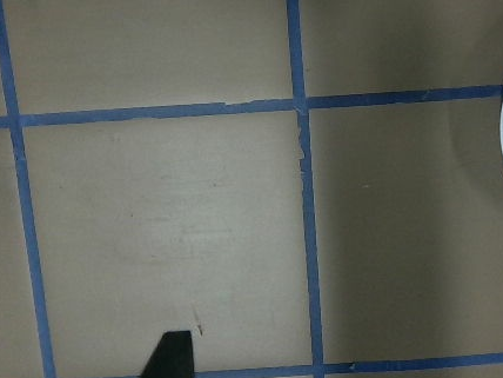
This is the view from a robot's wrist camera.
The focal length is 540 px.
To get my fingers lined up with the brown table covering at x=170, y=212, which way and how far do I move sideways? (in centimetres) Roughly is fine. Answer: 14 cm to the left.
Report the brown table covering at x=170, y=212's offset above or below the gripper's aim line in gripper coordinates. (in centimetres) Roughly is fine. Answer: 4 cm down.
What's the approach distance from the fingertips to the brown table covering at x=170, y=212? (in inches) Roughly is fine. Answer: Approx. 12 in.
